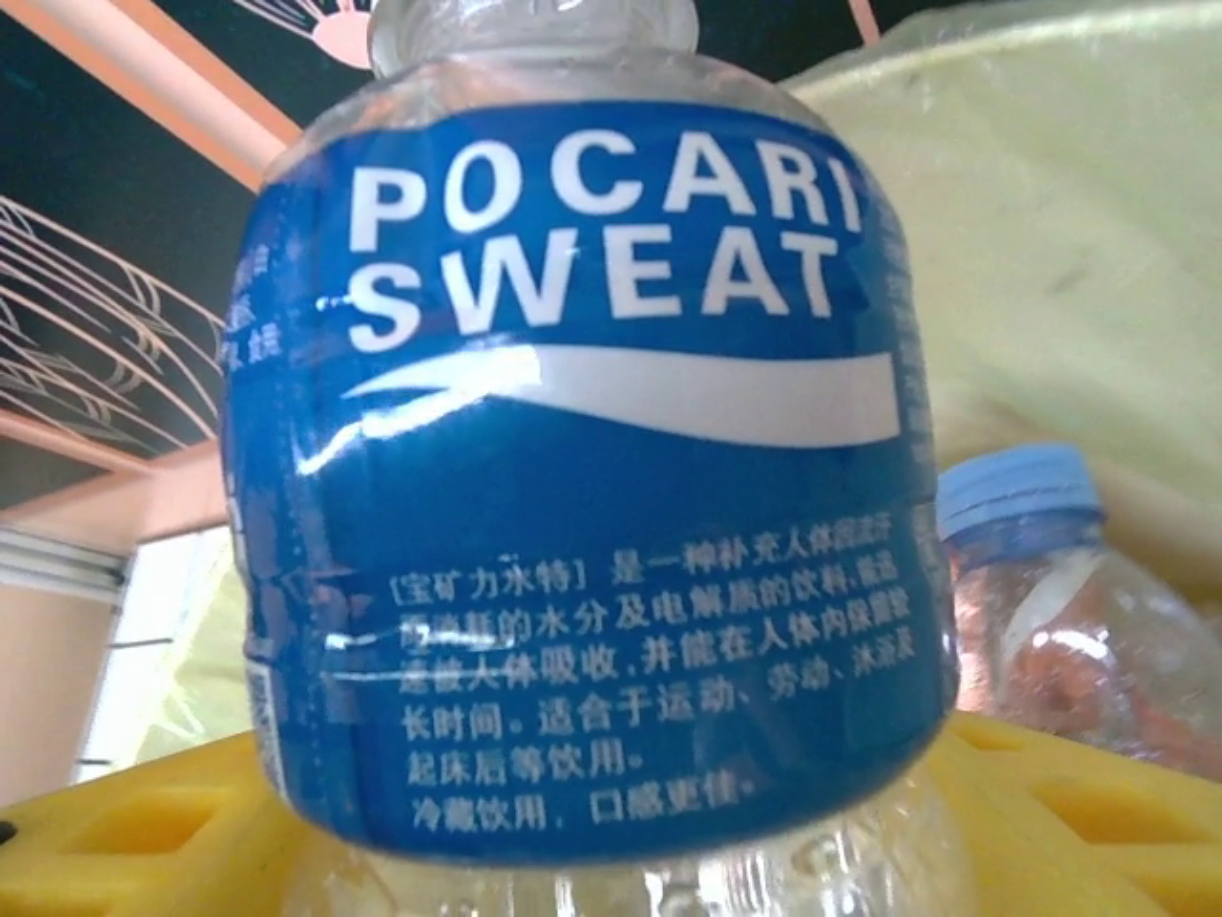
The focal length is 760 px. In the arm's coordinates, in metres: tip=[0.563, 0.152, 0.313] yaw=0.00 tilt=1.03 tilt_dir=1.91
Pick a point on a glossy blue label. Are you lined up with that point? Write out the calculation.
Glossy blue label: pixel (579, 457)
Where the gripper would land if lowered vertically: (627, 744)
Error right in the image: about 0.022 m, after correcting for the viewing angle (in raw pixels, the point is left of the landing spot)
Error up in the image: about 0.013 m
Image right, in the arm's axes = (cos(yaw), sin(yaw)) = (cos(0.00), sin(0.00)) = (1.000, 0.000)
Image up, in the arm's axes = (-sin(yaw), cos(yaw)) = (0.000, 1.000)
Move = error right * image right + error up * image up = 0.022 * (1.000, 0.000) + 0.013 * (0.000, 1.000) = (0.022, 0.013) m
New position = tip + move = (0.563, 0.152) + (0.022, 0.013) = (0.585, 0.165) m
Distance to move = sqrt(0.022^2 + 0.013^2) = 0.026 m
Lined up (within 0.02 m)? 0.026 >= 0.02, so no
